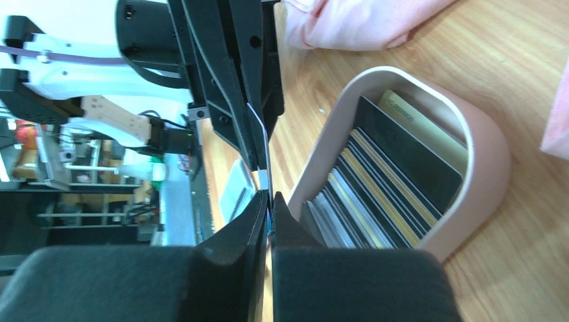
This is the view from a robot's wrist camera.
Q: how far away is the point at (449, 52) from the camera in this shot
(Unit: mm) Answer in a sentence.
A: Seen from the camera, the point at (449, 52) lies at a depth of 170 mm.
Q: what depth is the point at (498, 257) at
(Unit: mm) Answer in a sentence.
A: From where the picture was taken, the point at (498, 257) is about 141 mm away.
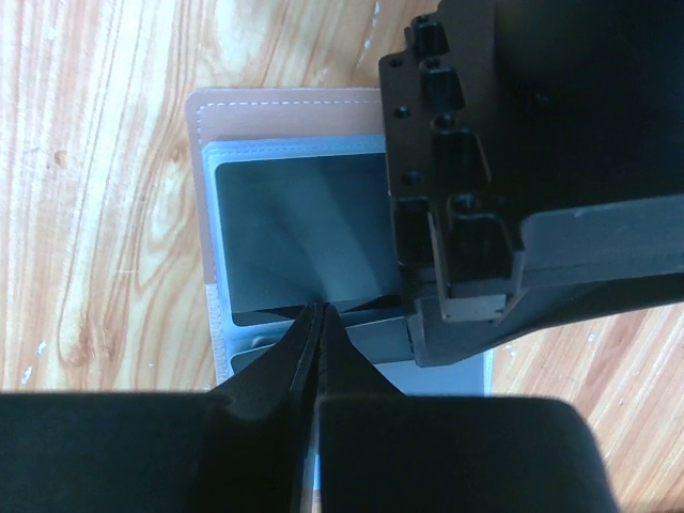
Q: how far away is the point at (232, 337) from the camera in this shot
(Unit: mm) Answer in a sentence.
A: Seen from the camera, the point at (232, 337) lies at a depth of 146 mm.
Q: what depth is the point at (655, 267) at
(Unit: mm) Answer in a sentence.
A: From where the picture was taken, the point at (655, 267) is about 78 mm away.
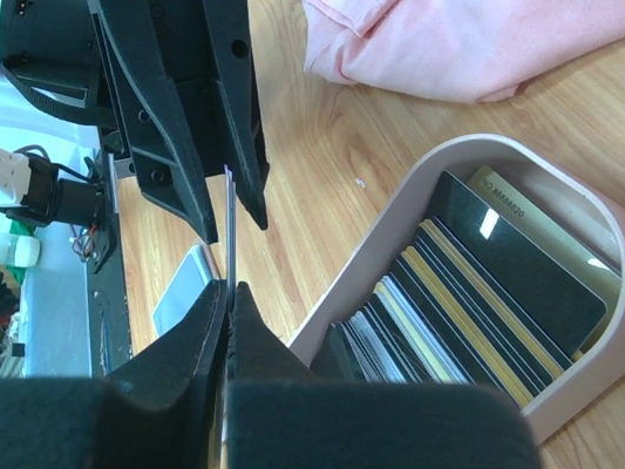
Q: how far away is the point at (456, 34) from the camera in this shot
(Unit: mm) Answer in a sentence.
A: Seen from the camera, the point at (456, 34) lies at a depth of 251 mm.
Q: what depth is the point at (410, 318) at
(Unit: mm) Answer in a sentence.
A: From where the picture was taken, the point at (410, 318) is about 236 mm away.
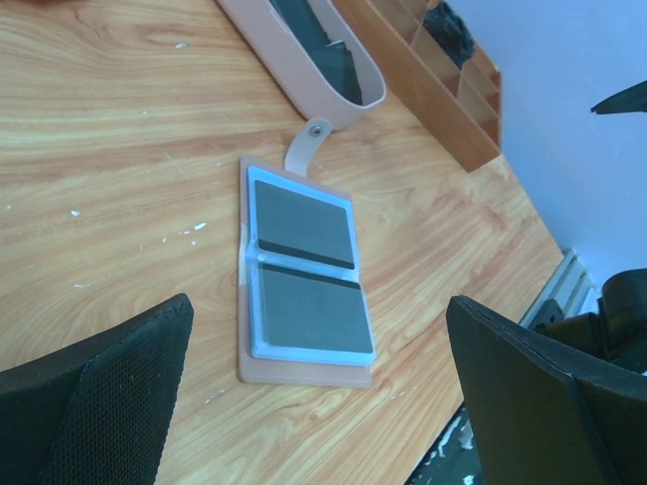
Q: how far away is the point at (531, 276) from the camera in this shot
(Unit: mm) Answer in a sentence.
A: Seen from the camera, the point at (531, 276) lies at a depth of 575 mm.
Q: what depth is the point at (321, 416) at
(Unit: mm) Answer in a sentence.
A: From where the picture was taken, the point at (321, 416) is about 270 mm away.
